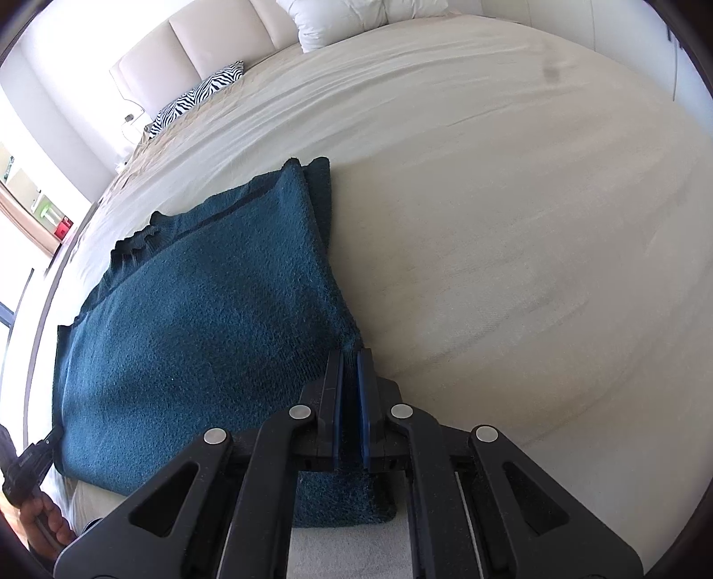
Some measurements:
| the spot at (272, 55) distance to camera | 1.08 m |
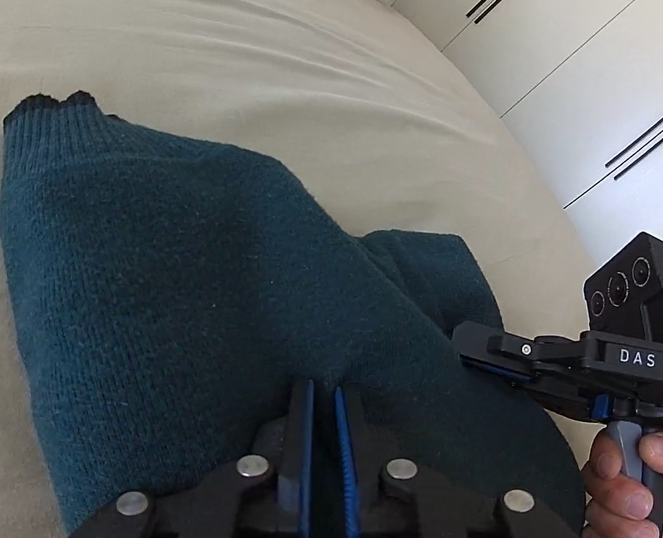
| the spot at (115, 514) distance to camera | 0.06 m |
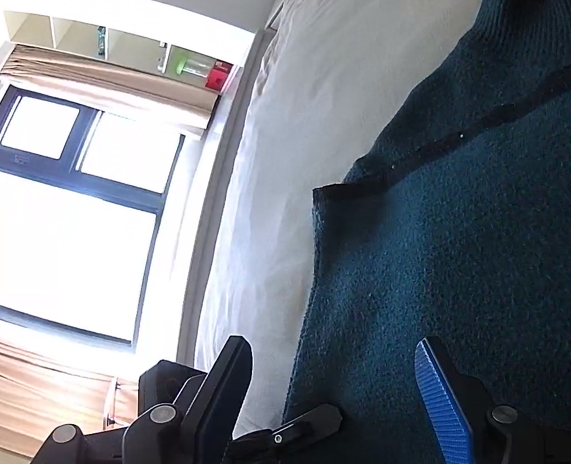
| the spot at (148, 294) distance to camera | 2.17 m |
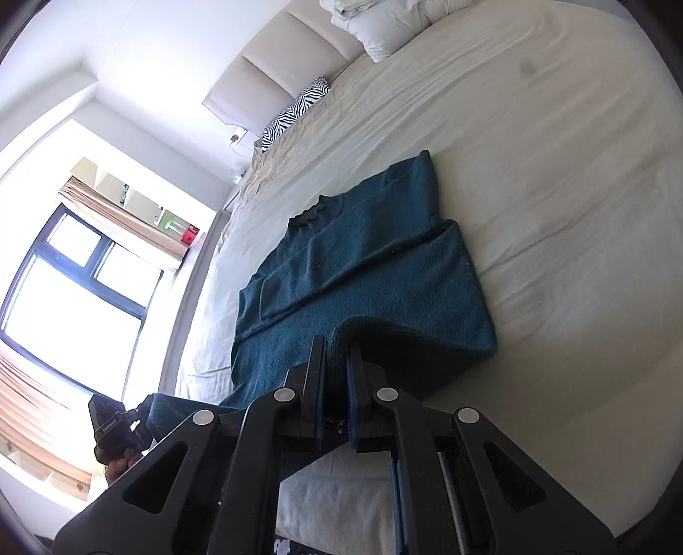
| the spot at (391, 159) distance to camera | 0.46 m |
